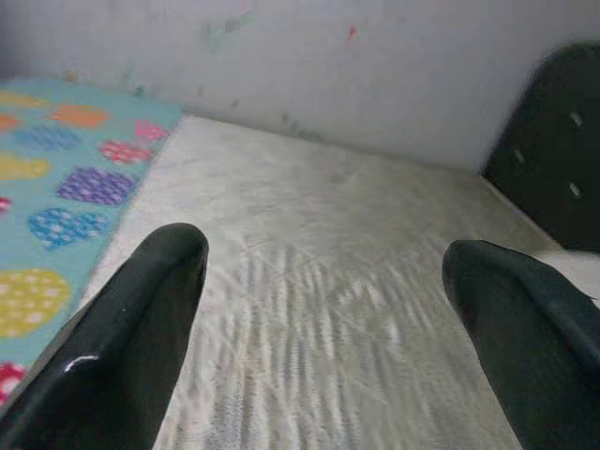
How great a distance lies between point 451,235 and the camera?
102.6 centimetres

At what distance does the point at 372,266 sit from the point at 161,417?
0.745 meters

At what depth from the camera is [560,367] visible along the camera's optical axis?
0.205ft

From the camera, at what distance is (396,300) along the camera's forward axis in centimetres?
72.8

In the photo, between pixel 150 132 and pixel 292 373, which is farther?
pixel 150 132

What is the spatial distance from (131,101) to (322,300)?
0.921m

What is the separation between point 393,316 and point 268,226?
0.318 meters

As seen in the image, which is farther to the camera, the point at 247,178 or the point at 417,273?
the point at 247,178

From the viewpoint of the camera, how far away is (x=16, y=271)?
1.813ft

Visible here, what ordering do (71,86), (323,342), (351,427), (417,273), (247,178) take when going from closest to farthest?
(351,427) → (323,342) → (417,273) → (247,178) → (71,86)

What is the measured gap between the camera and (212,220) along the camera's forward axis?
0.790 metres

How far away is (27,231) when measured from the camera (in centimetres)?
62.6

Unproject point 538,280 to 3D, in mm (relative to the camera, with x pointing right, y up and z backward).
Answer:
(45, -11, -73)

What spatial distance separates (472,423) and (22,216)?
2.572 feet

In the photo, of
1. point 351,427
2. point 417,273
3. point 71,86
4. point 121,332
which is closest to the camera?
point 121,332

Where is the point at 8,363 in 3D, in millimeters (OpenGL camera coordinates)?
(-343, -159, -443)

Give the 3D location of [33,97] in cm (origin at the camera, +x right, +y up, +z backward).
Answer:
(-72.4, 34.0, -101.3)

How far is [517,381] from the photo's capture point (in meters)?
0.073

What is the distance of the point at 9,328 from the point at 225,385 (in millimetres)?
279

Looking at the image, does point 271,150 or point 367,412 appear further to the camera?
point 271,150

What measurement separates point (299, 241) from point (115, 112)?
69.1 centimetres

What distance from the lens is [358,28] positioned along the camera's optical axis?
1.208m

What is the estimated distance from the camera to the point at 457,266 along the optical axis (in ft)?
0.316
